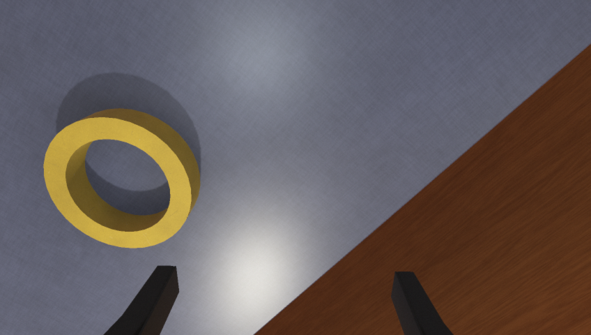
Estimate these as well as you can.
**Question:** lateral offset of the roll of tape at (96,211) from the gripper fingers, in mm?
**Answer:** left 154 mm

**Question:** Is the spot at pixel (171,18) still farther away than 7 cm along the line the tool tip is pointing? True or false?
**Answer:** true

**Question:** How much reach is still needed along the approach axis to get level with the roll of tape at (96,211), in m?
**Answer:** roughly 0.13 m

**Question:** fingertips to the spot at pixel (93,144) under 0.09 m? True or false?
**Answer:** false

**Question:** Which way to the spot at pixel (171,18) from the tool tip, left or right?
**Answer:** left

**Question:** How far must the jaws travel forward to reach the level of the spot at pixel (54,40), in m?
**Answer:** roughly 0.14 m

